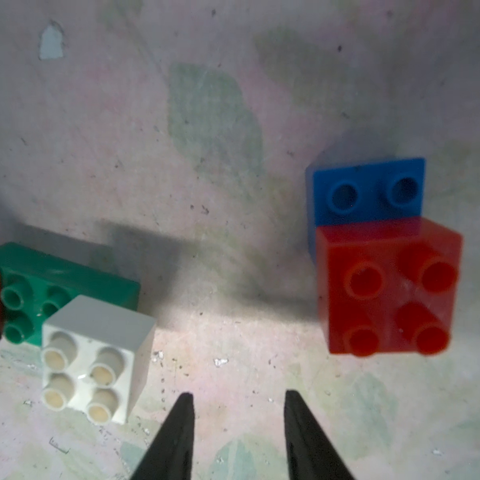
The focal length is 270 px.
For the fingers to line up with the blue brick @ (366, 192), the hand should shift 1.5 in to the right.
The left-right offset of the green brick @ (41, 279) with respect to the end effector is 3.0 in to the left.
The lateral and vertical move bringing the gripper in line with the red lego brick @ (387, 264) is 1.5 in to the right and 2.1 in up.
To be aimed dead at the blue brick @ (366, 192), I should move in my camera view up.
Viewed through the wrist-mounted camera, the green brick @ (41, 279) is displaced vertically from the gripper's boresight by 1.1 in up.
